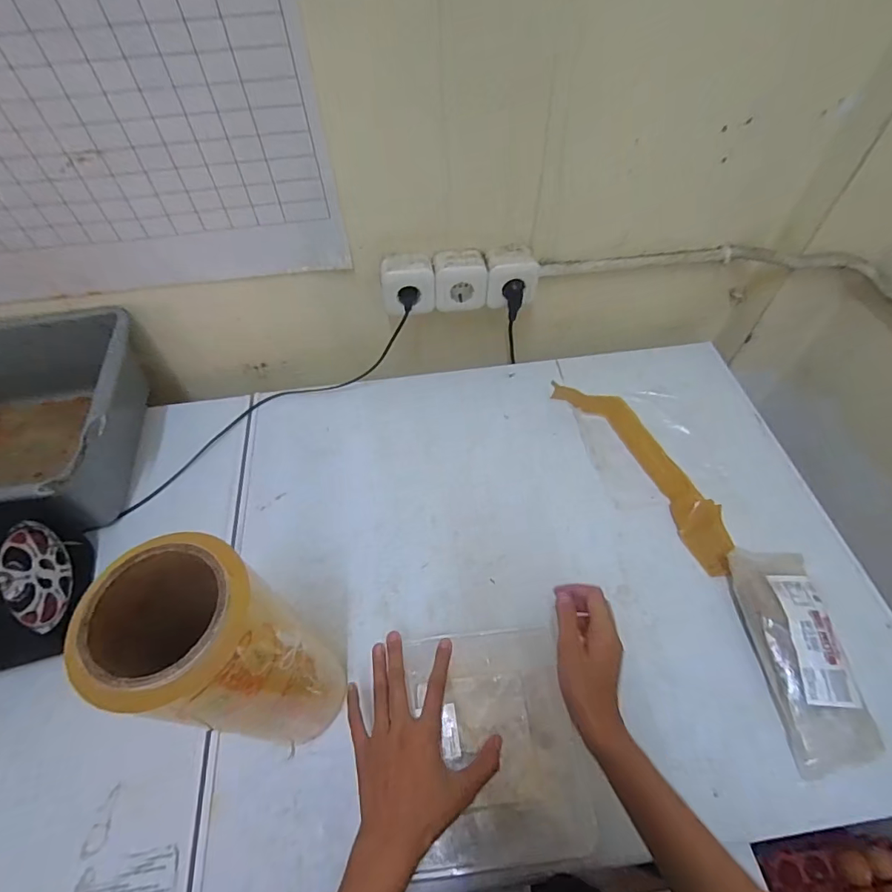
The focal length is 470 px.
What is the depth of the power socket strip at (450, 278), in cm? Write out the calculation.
Edges: (381, 286), (541, 274)
True span ≈ 25.2 cm
Span in the image = √((541 − 381)² + (286 − 274)²) = 160 px
Distance from the camera = focal length × true span / span in the image = 470 × 25.2 / 160 = 74.0 cm
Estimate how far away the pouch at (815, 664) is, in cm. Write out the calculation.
Edges: (761, 552), (843, 767)
True span ≈ 26.1 cm
Span in the image = √((843 − 761)² + (767 − 552)²) = 230 px
Distance from the camera = focal length × true span / span in the image = 470 × 26.1 / 230 = 53.3 cm
